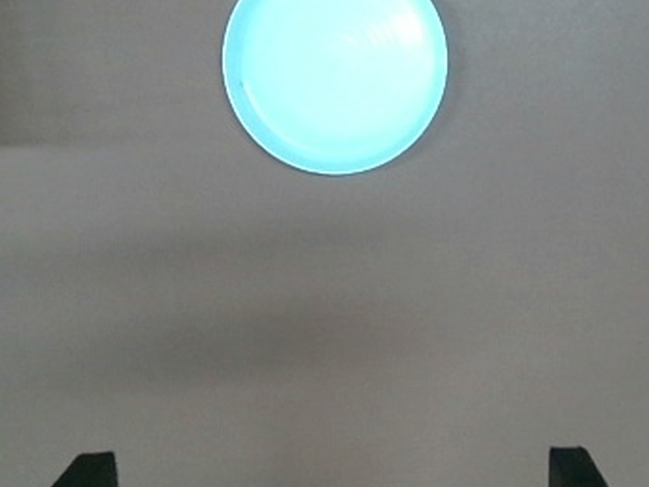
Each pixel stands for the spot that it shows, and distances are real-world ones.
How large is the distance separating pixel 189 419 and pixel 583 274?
37.7 cm

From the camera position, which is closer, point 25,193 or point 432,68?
point 432,68

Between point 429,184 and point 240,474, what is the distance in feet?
1.05

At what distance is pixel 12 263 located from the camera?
670mm

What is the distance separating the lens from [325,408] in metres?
0.67

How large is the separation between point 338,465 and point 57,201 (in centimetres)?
34.5

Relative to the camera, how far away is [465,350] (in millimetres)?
649

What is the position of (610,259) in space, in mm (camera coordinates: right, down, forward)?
(249, 14, 619)

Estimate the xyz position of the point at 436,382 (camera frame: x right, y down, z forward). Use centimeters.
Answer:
(10.1, 12.4, 65.7)

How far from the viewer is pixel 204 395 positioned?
68.0 cm

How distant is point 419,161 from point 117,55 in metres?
0.27

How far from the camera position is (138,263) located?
65.9cm

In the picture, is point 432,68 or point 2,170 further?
point 2,170

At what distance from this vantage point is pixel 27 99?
637mm

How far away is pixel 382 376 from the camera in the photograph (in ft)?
2.17

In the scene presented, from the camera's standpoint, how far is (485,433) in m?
0.66

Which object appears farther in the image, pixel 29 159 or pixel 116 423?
pixel 116 423

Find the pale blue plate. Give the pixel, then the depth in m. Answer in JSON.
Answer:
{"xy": [332, 61], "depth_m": 0.605}
